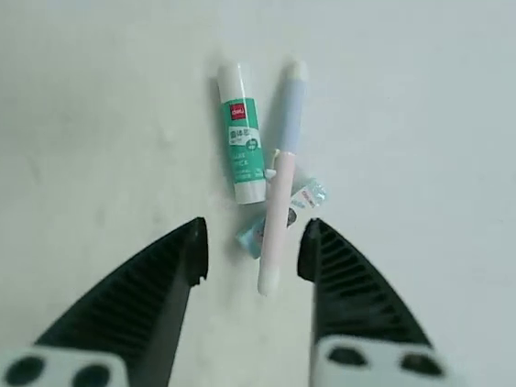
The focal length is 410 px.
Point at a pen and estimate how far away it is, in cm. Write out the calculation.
Location: (297, 73)
Edge pixels: (265, 295), (297, 61)
Apparent size = sqrt((297 - 265)**2 + (295 - 61)**2) = 236 px
Physical size ~ 14.7 cm
Distance = focal length * physical size / apparent size = 410 * 14.7 / 236 = 25.5 cm
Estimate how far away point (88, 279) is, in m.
0.236
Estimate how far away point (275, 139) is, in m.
0.260
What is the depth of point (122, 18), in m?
0.247
